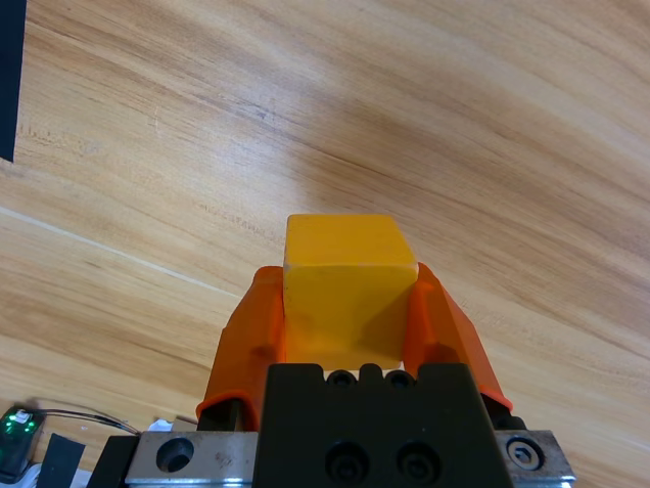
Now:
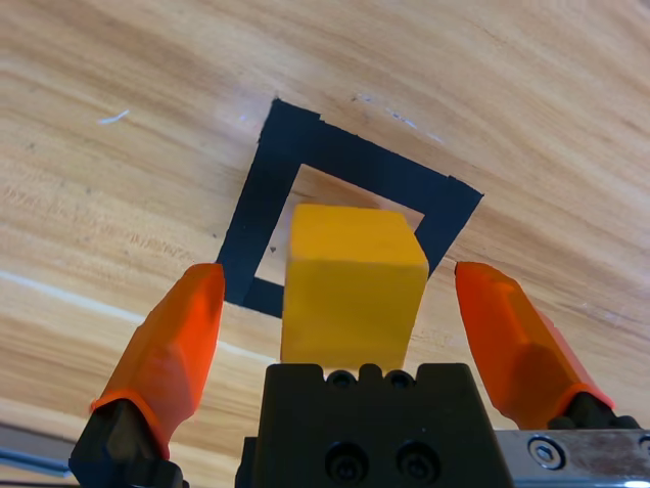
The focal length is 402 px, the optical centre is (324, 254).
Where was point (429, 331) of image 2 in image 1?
[57, 133]
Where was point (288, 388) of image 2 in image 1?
on the gripper
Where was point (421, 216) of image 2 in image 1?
out of view
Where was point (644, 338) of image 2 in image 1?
[316, 148]
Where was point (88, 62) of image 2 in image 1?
out of view
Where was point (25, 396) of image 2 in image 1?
out of view
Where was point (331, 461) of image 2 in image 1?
on the gripper
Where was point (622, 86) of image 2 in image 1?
out of view
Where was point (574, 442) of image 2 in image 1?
on the gripper
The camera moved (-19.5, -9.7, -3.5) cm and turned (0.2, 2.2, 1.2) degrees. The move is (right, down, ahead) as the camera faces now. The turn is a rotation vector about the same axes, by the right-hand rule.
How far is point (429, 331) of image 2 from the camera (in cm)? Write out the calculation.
In image 1: (57, 133)
Lens distortion: small
Without the rotation = (57, 133) rotated by (-0.2, -2.2, -1.2) degrees = (32, 137)
Shift in x = 32 - 429 = -397 px
Pixels from centre = 32 - 324 = -292 px
Depth = (focal length * move right - pixels from centre * move ahead) / shift = (402 * (-19.5) - (-292) * (-3.5)) / (-397) = (-7839 - 1022) / (-397) = -8861 / (-397) = 22.3 cm
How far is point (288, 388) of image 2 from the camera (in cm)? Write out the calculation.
In image 1: it moves with the camera, so can't triangulate
Depth by eye ~ 7.6 cm
